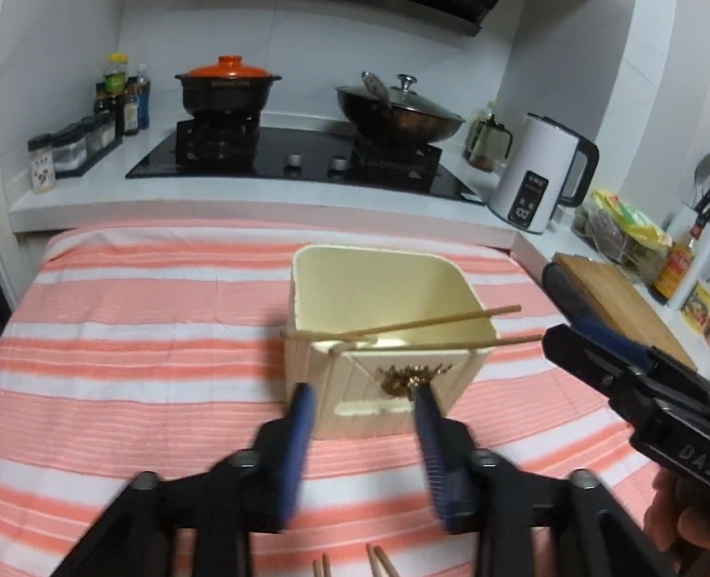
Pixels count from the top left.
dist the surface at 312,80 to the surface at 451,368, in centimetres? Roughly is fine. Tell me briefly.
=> I get 94 cm.
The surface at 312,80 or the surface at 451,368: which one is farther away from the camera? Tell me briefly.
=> The surface at 312,80 is the farther one.
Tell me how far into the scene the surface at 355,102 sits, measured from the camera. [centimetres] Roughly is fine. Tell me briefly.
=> I'd say 64 cm.
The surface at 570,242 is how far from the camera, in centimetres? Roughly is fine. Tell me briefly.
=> It's 66 cm away.
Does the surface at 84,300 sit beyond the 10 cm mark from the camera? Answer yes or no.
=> Yes.
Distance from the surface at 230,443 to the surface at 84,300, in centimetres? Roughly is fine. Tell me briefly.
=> Straight line: 27 cm.
